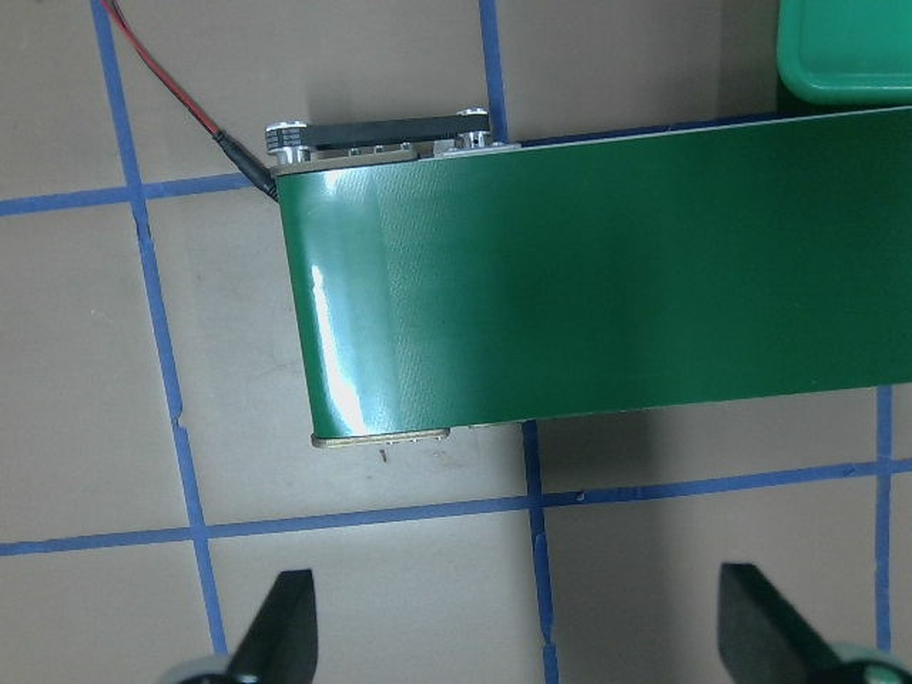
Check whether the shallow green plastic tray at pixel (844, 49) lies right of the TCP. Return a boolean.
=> True
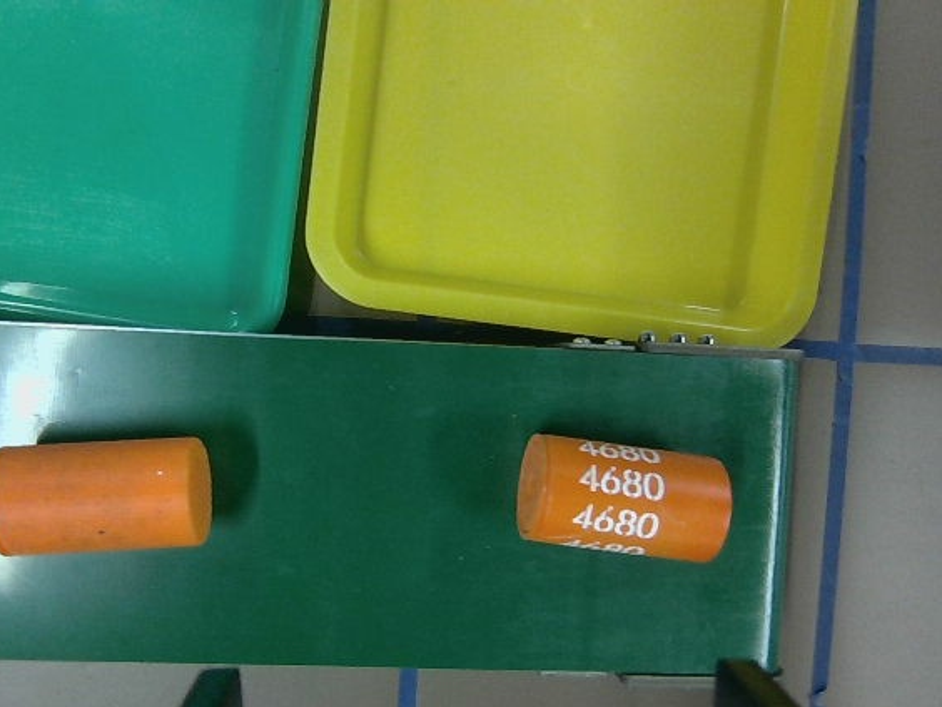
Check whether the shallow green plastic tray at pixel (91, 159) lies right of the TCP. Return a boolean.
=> False
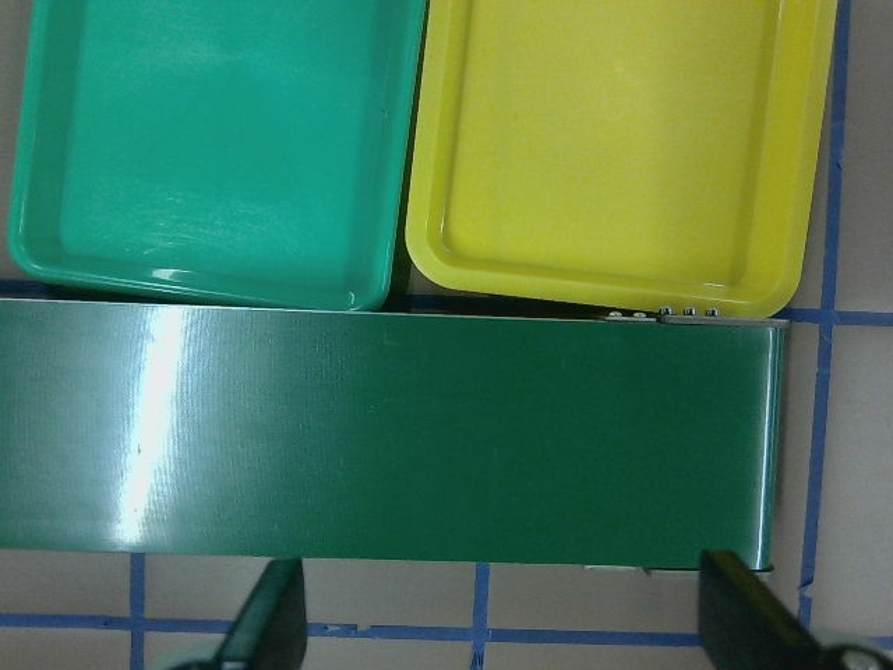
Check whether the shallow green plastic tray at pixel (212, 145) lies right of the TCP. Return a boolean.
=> False
